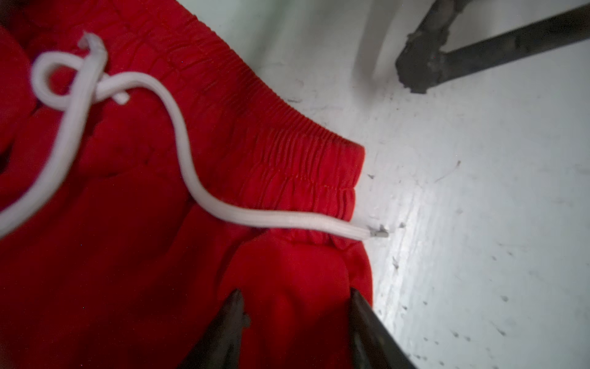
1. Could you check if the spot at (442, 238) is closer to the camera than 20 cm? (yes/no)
Yes
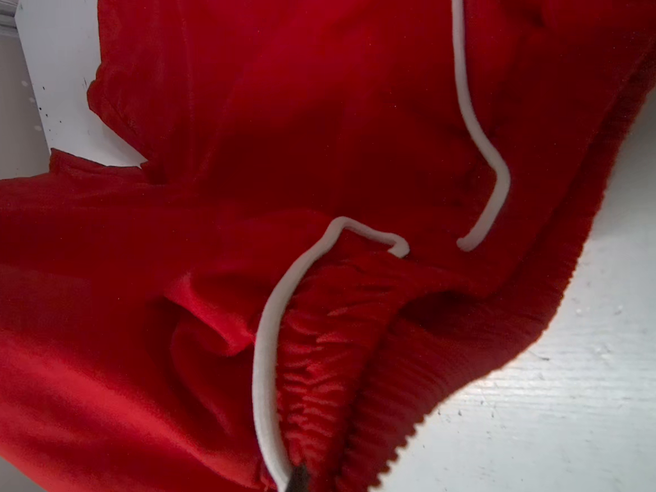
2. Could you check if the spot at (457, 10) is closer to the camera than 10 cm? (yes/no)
No
